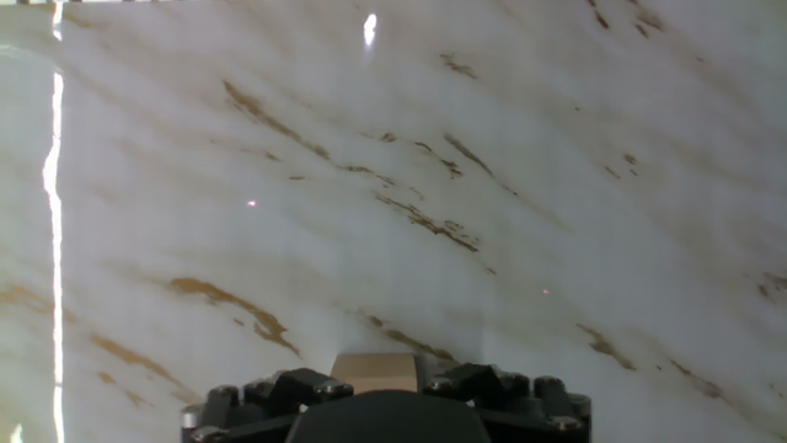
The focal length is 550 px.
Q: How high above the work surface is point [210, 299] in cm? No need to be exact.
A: 0
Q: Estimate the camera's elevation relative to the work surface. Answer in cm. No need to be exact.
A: 42
